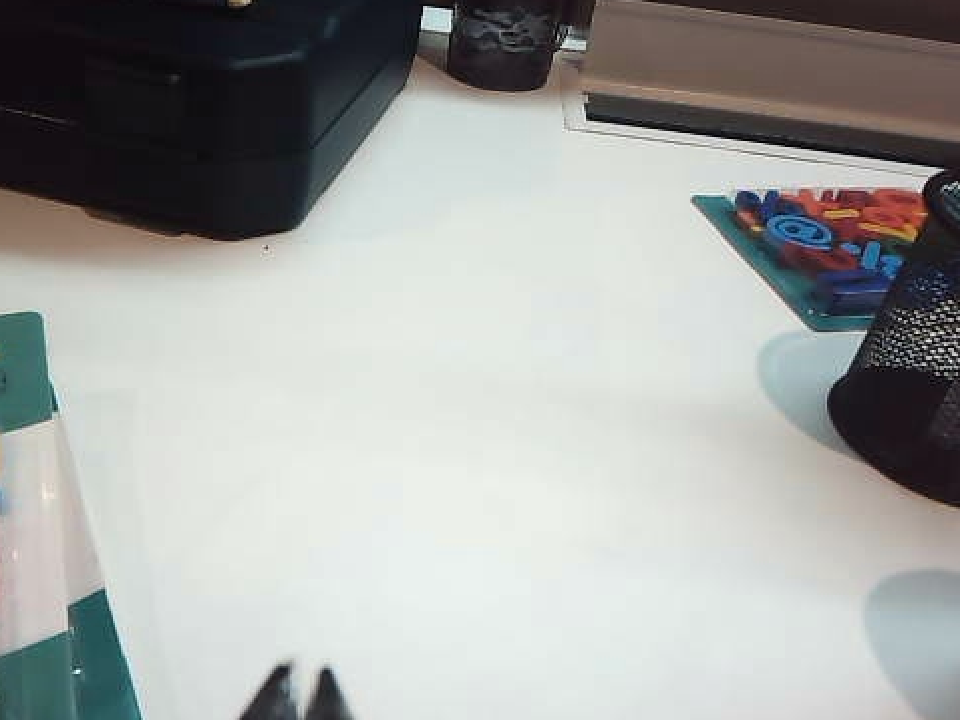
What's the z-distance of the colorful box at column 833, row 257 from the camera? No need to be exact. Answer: 18 inches
